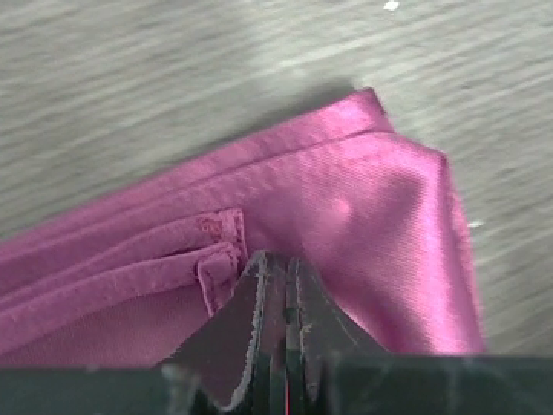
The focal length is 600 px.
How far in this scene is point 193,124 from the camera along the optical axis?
144 millimetres

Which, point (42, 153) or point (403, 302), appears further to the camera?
point (403, 302)

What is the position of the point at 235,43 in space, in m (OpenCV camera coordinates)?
(-0.010, -0.039, 0.143)

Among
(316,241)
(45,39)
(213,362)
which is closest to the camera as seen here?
(213,362)

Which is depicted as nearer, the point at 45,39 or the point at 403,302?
the point at 45,39

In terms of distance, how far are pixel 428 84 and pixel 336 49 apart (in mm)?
27

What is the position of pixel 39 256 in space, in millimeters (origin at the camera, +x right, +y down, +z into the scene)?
(-55, 11, 141)

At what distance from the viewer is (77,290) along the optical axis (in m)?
0.143

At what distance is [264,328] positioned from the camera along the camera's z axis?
0.098 metres

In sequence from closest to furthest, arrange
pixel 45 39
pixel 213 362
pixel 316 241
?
pixel 213 362 < pixel 45 39 < pixel 316 241

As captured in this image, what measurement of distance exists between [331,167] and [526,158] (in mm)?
59

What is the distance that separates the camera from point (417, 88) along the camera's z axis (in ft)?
0.511

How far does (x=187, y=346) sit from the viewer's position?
0.301 ft

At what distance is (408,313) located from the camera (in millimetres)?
159

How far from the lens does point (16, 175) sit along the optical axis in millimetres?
137

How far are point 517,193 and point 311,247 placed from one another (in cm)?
6.2

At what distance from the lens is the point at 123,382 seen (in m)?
0.034

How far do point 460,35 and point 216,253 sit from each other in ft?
0.279

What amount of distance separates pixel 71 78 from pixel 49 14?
1.4 cm

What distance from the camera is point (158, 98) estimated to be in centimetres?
14.1

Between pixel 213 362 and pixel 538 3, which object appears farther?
pixel 538 3

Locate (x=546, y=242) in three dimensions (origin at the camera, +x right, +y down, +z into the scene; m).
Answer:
(0.079, 0.010, 0.174)

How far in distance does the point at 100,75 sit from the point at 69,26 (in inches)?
0.49
